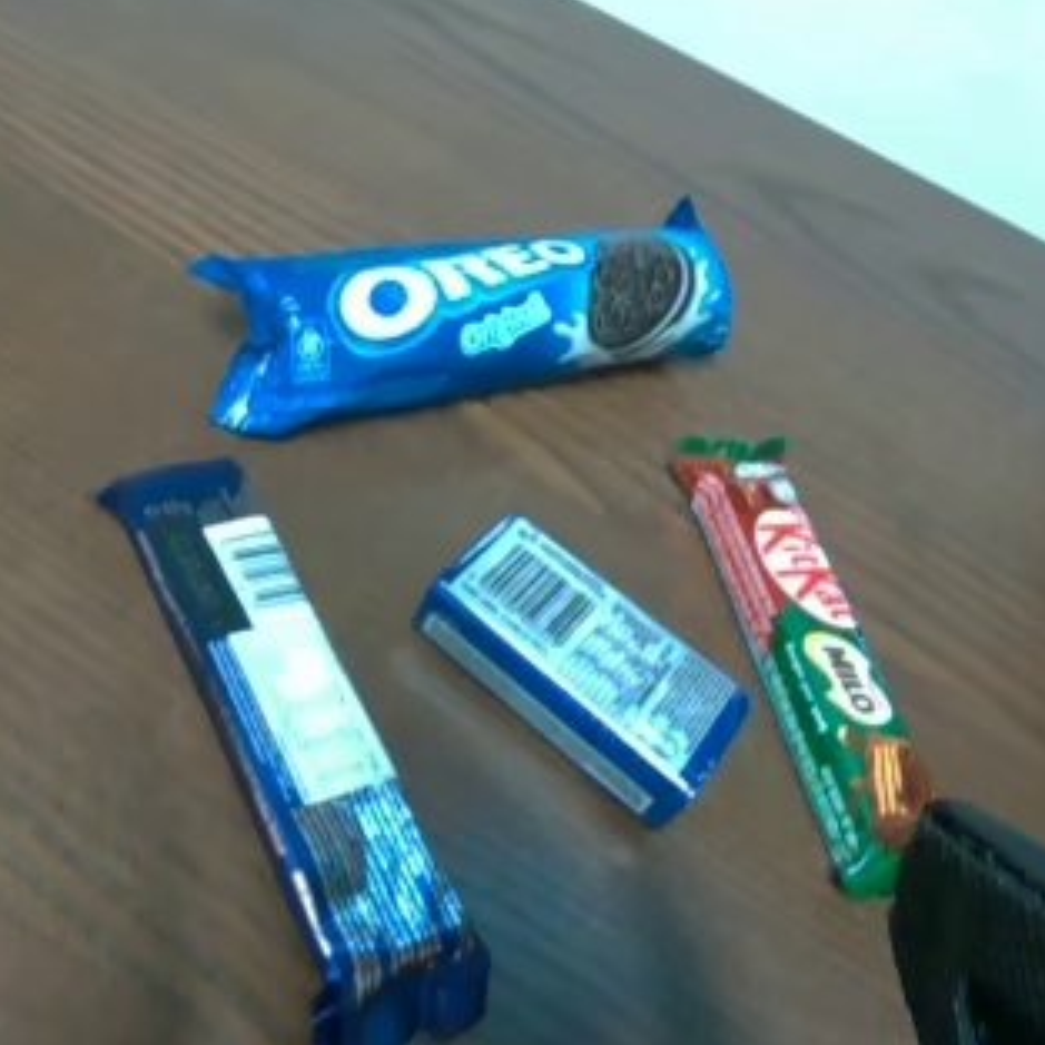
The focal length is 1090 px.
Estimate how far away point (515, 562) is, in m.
0.271
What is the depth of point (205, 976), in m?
0.208
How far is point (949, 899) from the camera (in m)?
0.087
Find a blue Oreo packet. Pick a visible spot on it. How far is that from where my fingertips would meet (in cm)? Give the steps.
Where the fingertips would meet: pixel (383, 860), depth ≈ 9.5 cm
Blue Oreo packet: pixel (402, 325), depth ≈ 29.8 cm
Forward = object depth - fingertip depth = 29.8 - 9.5 = 20.3 cm
Right of the fingertips ≈ 0.3 cm
Down from the fingertips ≈ -7.5 cm
Distance = √(forward² + right² + down²) = √(20.3² + 0.3² + (-7.5)²) = 21.6 cm
